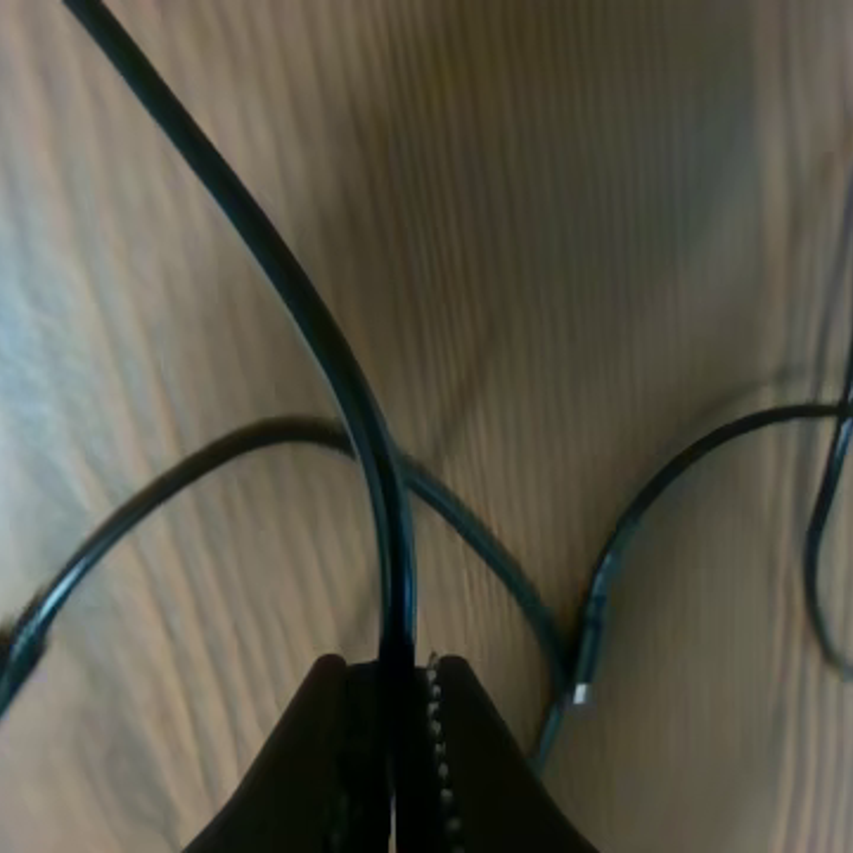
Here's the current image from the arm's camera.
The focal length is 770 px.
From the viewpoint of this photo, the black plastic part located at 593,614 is 22.5 centimeters away.
